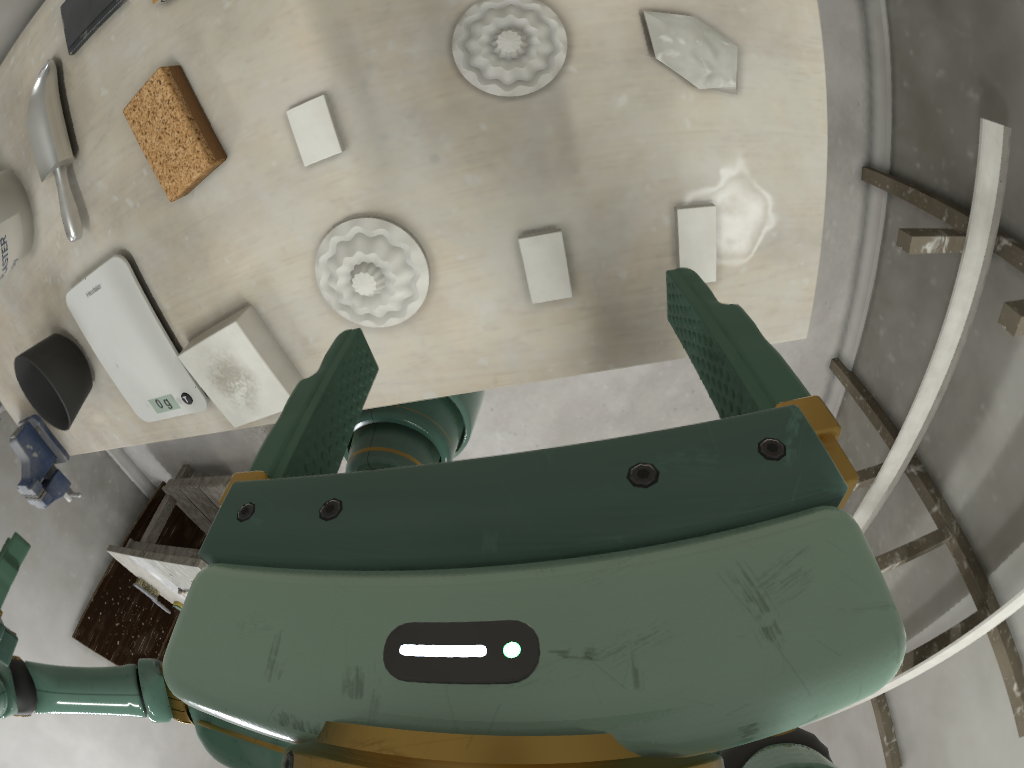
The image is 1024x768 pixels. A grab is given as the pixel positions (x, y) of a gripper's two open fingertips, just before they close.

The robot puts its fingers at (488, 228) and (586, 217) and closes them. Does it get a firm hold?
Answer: No

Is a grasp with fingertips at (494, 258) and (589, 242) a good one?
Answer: Yes

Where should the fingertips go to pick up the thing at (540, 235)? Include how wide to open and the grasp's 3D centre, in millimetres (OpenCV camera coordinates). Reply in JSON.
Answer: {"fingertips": [[512, 270], [579, 259]], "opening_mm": 56, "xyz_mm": [28, -98, 346]}

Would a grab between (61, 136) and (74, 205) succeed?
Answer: No

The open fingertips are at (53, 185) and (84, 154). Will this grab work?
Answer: Yes

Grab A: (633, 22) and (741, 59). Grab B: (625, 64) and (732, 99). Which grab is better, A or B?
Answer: A

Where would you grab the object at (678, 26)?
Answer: [[692, 5], [694, 102]]

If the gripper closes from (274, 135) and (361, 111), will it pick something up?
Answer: Yes

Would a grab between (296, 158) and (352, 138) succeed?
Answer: Yes

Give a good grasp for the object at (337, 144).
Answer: [[287, 142], [349, 116]]

